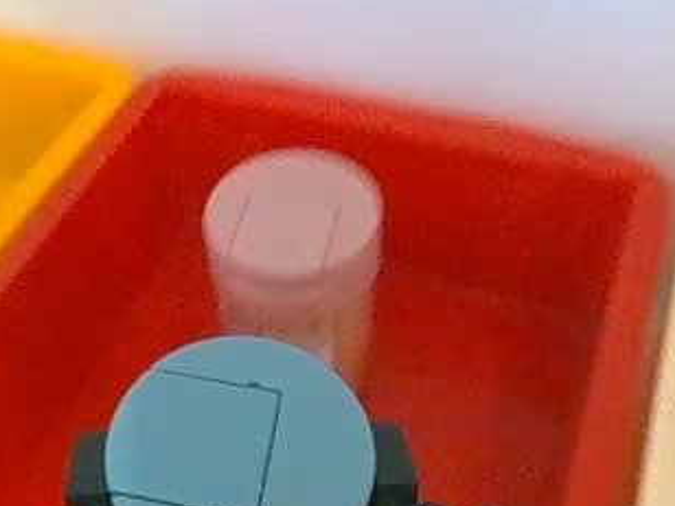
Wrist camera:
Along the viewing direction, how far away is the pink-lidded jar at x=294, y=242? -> 0.237 metres
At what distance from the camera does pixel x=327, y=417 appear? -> 0.144 metres
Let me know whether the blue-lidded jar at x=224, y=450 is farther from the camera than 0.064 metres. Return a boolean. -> true
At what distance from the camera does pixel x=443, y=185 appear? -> 0.301 metres
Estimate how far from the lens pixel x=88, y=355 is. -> 0.298 metres
